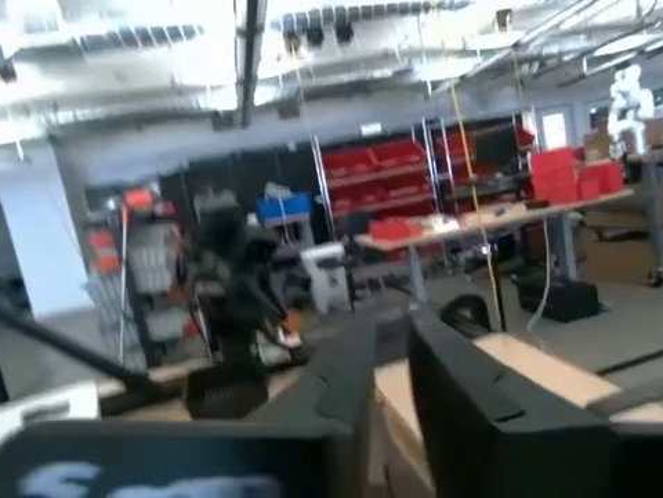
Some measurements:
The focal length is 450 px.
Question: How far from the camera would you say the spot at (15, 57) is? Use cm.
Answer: 328.5 cm

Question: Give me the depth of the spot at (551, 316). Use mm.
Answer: 2742 mm

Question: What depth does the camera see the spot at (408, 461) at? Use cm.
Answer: 36.0 cm

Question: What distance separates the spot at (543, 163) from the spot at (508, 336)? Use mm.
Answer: 2427 mm

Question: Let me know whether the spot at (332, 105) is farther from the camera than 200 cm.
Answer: yes

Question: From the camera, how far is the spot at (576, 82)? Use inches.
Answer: 183.8 in

